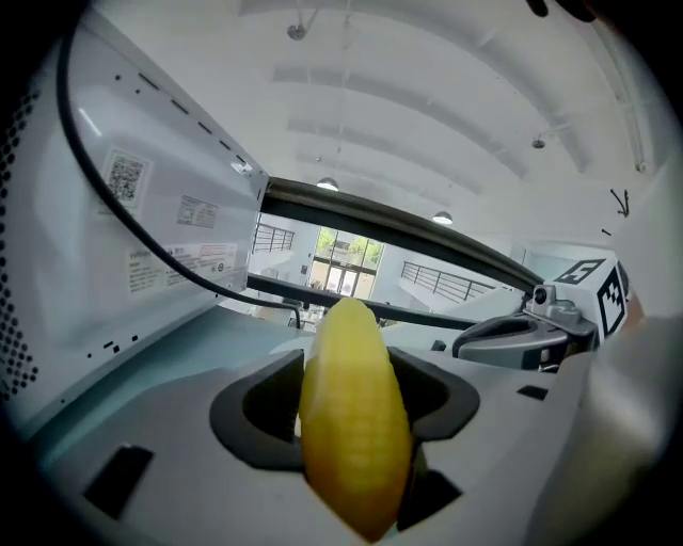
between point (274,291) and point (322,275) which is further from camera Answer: point (322,275)
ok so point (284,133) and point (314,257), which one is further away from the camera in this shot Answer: point (314,257)
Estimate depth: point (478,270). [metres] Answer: 0.36 metres
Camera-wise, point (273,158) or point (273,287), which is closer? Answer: point (273,287)
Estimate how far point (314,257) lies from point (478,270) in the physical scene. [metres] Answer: 6.08 metres
